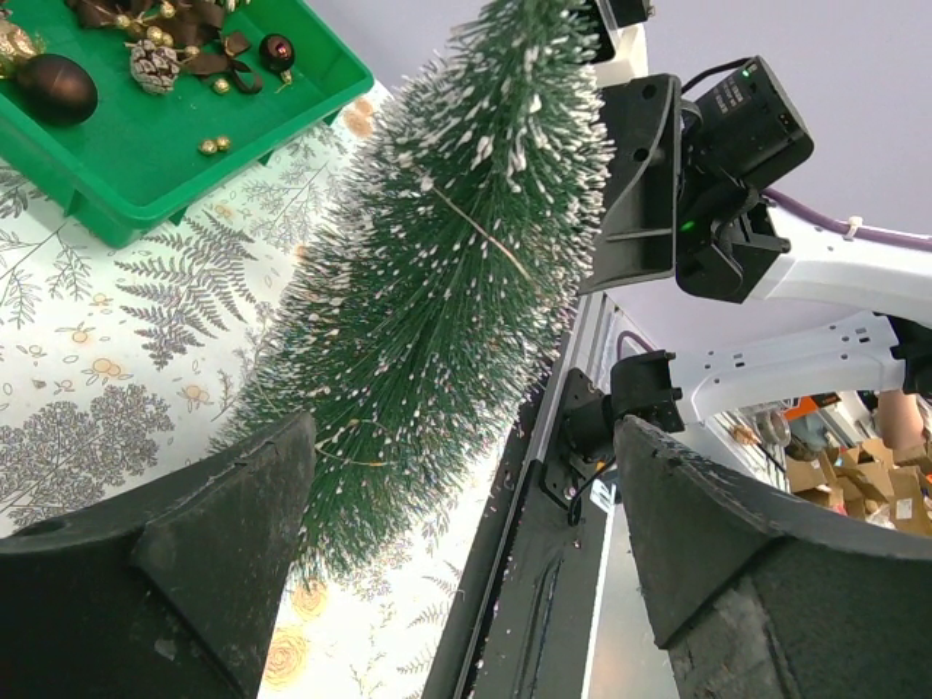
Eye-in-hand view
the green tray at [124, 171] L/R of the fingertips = left
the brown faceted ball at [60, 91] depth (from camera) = 40.5 centimeters
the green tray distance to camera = 45.0 centimeters
